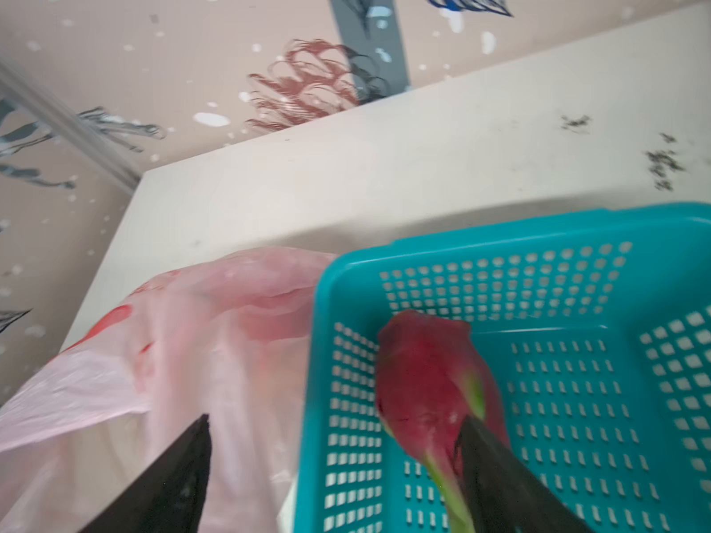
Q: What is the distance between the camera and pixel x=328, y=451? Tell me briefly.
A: About 7.8 inches.
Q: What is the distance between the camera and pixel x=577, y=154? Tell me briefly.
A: About 13.5 inches.
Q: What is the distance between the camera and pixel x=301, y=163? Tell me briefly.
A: About 19.1 inches.
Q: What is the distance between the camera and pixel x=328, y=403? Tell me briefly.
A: About 8.2 inches.
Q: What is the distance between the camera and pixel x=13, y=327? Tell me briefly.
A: About 18.4 inches.
